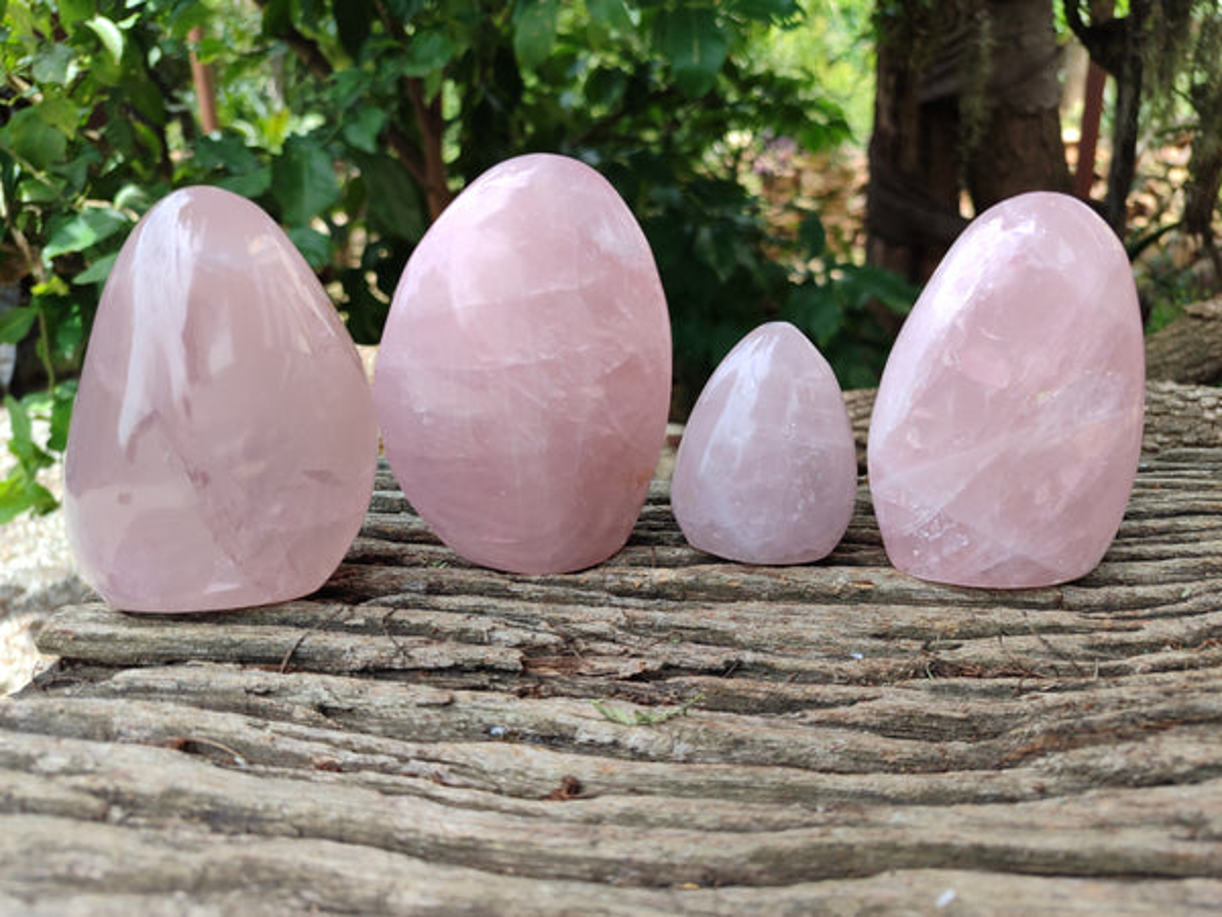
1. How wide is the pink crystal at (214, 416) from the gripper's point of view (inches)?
2.9 inches, roughly.
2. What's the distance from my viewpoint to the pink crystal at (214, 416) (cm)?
The camera is 41.5 centimetres from the pink crystal at (214, 416).
